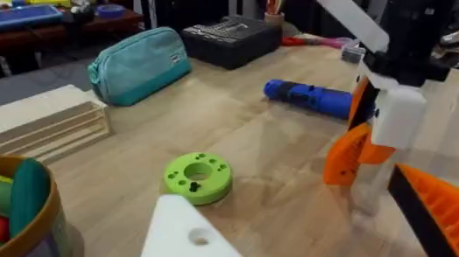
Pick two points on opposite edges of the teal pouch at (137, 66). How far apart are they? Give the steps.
True span ~ 10.7 cm
Edge pixels: (124, 39), (151, 93)
Span in pixels = sqrt((151 - 124)**2 + (93 - 39)**2) = 60 px
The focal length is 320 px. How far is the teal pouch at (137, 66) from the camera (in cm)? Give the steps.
Distance = focal length * true span / span in pixels = 320 * 10.7 / 60 = 57.1 cm
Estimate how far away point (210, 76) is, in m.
0.710
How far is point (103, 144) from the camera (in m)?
0.490
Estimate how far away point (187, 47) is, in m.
0.783
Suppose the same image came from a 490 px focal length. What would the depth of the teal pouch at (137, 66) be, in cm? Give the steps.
Distance = focal length * true span / span in pixels = 490 * 10.7 / 60 = 87.4 cm
